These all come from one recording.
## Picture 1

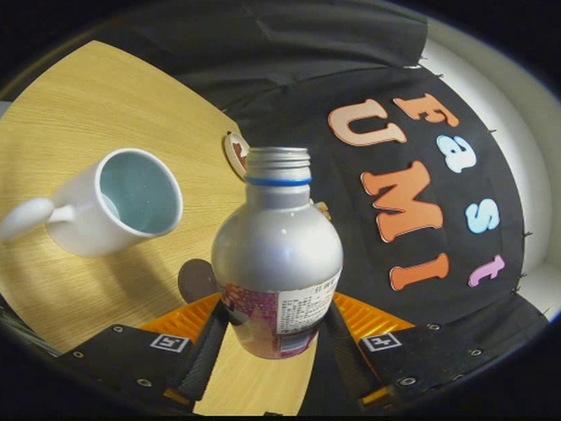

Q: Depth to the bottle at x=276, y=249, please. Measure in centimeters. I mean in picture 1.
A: 9.1 centimetres
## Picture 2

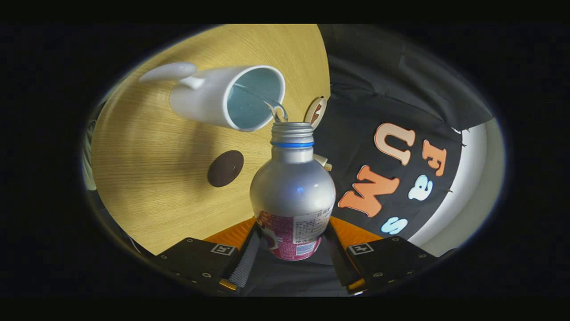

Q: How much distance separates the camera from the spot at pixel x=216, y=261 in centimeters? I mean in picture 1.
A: 10.3 centimetres
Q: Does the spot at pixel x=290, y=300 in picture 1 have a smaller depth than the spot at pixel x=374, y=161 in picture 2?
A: Yep
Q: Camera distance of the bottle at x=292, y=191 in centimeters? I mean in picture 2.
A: 8.6 centimetres
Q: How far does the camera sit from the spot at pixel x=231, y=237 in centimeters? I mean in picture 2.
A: 9.0 centimetres
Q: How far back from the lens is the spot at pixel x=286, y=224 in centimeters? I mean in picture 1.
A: 9.5 centimetres
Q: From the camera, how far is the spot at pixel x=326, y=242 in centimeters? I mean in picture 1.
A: 10.0 centimetres
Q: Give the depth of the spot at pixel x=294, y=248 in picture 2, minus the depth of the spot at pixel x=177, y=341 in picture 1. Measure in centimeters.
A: 3.5 centimetres
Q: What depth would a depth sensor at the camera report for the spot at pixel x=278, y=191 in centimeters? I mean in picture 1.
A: 9.4 centimetres
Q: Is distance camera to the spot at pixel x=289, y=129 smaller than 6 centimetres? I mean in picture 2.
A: Nope
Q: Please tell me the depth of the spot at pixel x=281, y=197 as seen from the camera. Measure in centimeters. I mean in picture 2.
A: 8.5 centimetres
